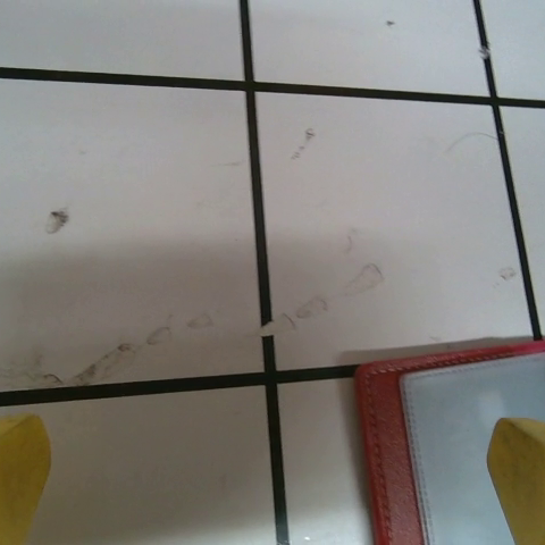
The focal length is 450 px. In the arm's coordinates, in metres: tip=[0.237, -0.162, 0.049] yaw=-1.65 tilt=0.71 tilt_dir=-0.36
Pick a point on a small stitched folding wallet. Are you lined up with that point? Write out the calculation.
Small stitched folding wallet: at (432, 409)
Where the gripper would land if lowered vertically: (234, 419)
Error right in the picture ≈ 0.066 m
Error up in the picture ≈ 0.002 m
Picture right, in the arm's axes = (cos(yaw), sin(yaw)) = (cos(-1.65), sin(-1.65)) = (-0.079, -0.997)
Picture up, in the arm's axes = (-sin(yaw), cos(yaw)) = (0.997, -0.079)
Move = error right * picture right + error up * picture up = 0.066 * (-0.079, -0.997) + 0.002 * (0.997, -0.079) = (-0.003, -0.066) m
Goal = tip + move = (0.237, -0.162) + (-0.003, -0.066) = (0.234, -0.228) m
Length of the move = sqrt((-0.003)^2 + (-0.066)^2) = 0.066 m
Lined up (within 0.02 m)? 0.066 >= 0.02, so no
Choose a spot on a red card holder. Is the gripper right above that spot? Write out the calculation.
Red card holder: at (394, 502)
Where the gripper would land if lowered vertically: (234, 419)
Error right in the picture ≈ 0.050 m
Error up in the picture ≈ -0.025 m
Picture right, in the arm's axes = (cos(yaw), sin(yaw)) = (cos(-1.65), sin(-1.65)) = (-0.079, -0.997)
Picture up, in the arm's axes = (-sin(yaw), cos(yaw)) = (0.997, -0.079)
Move = error right * picture right + error up * picture up = 0.050 * (-0.079, -0.997) + (-0.025) * (0.997, -0.079) = (-0.029, -0.048) m
Goal = tip + move = (0.237, -0.162) + (-0.029, -0.048) = (0.208, -0.210) m
Length of the move = sqrt((-0.029)^2 + (-0.048)^2) = 0.056 m
Lined up (within 0.02 m)? 0.056 >= 0.02, so no
